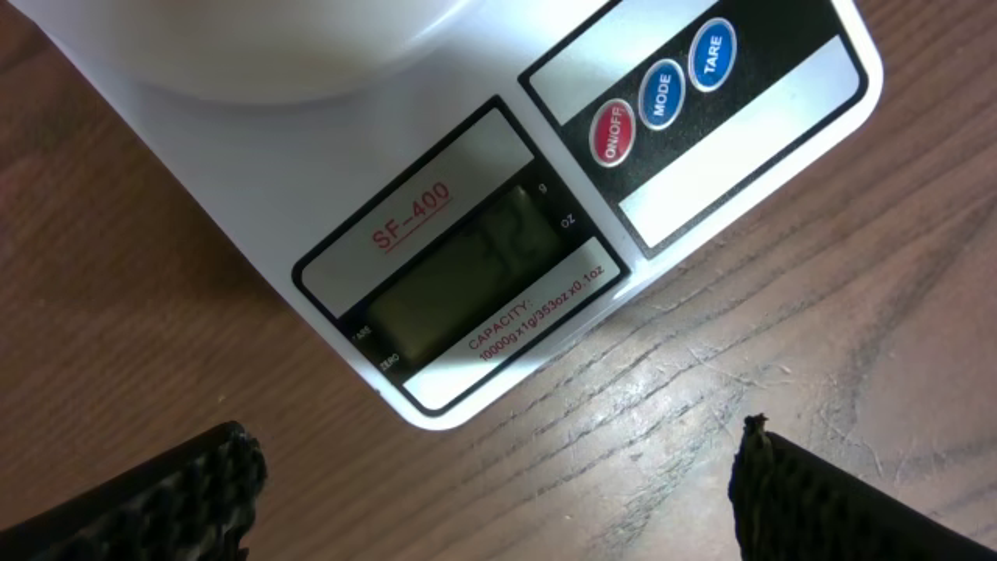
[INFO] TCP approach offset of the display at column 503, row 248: 1.9 inches.
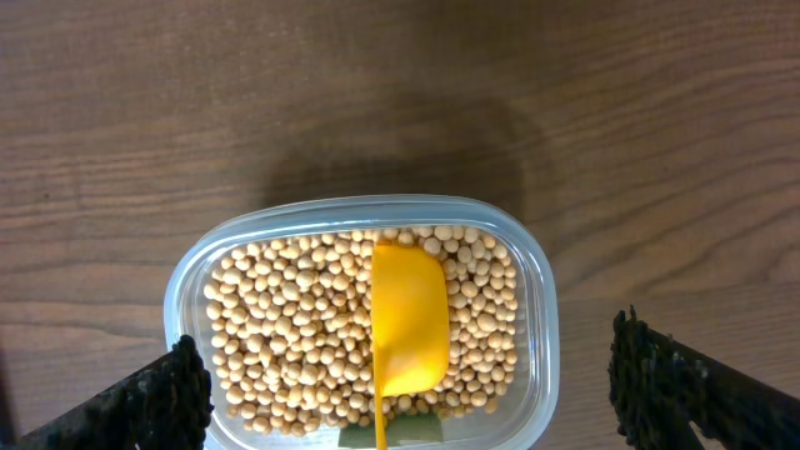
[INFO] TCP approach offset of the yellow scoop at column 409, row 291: 2.7 inches.
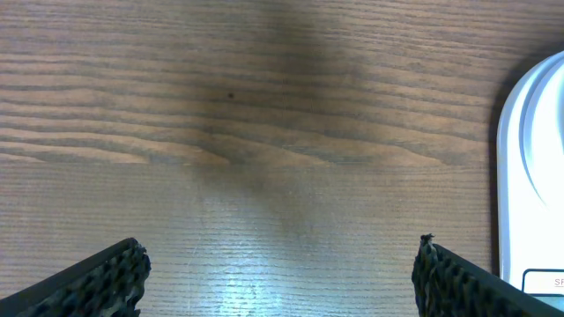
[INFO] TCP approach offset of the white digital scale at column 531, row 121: 4.5 inches.
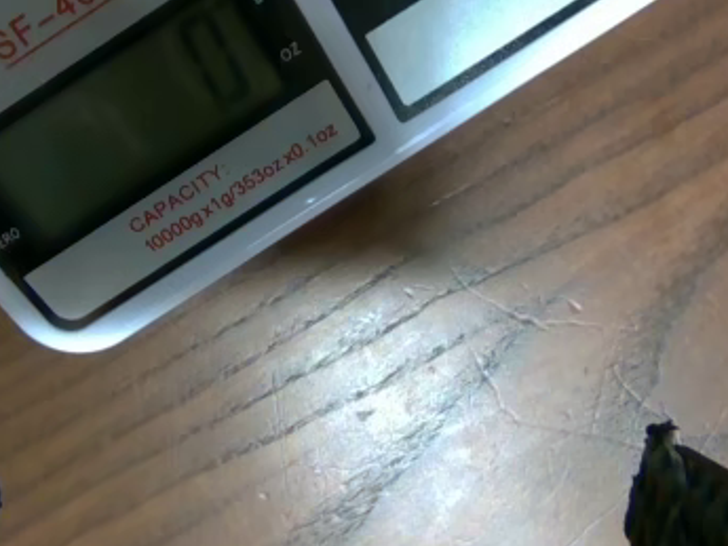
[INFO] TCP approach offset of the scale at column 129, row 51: 1.8 inches.
